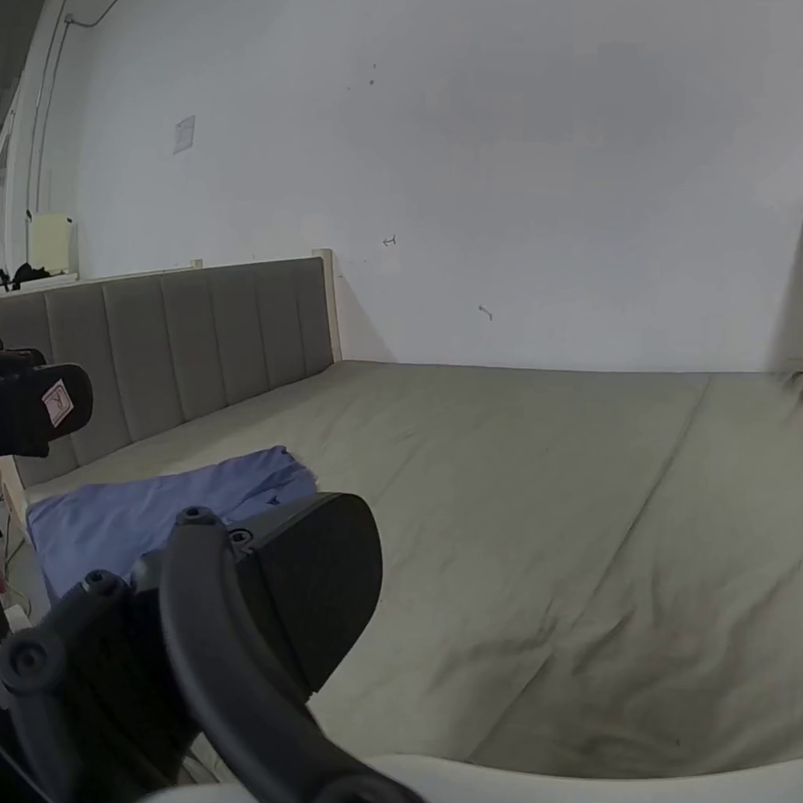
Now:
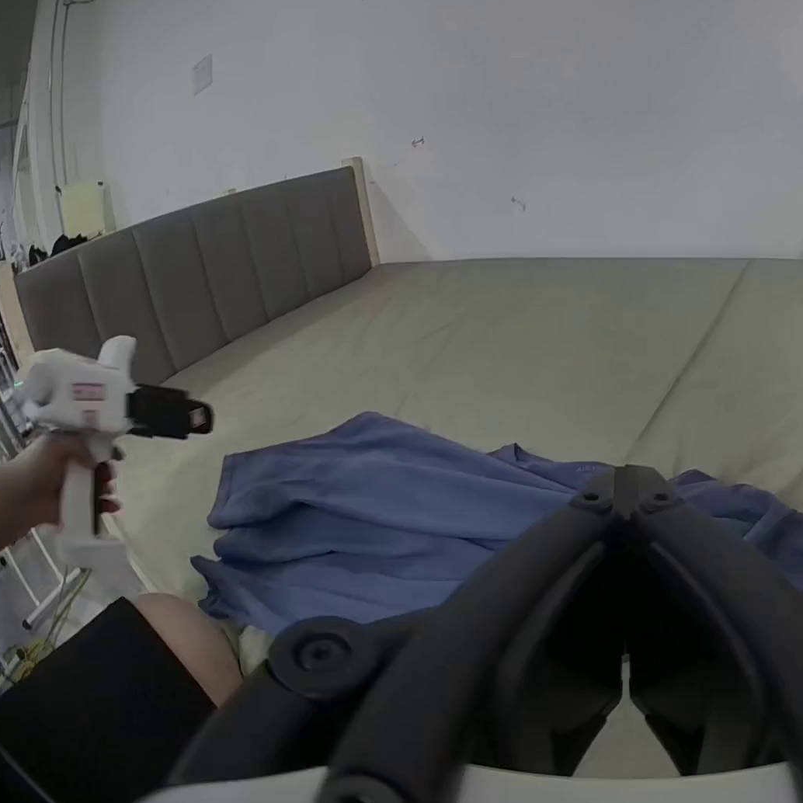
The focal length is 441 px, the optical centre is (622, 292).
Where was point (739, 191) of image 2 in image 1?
[702, 307]
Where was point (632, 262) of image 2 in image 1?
[596, 376]
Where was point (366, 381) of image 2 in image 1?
[331, 484]
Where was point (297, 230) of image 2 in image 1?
[262, 316]
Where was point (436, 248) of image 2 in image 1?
[399, 349]
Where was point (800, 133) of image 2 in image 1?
[760, 250]
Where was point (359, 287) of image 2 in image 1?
[321, 382]
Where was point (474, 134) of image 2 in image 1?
[445, 240]
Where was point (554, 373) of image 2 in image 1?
[524, 489]
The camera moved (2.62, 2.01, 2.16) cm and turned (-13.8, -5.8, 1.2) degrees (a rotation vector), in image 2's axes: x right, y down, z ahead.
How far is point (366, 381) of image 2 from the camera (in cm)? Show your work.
Same point in image 1: (331, 484)
Lens distortion: too large to triangulate
Depth ≈ 63.7 cm
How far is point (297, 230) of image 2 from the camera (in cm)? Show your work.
Same point in image 1: (262, 316)
Lens distortion: too large to triangulate
Depth ≈ 103.3 cm
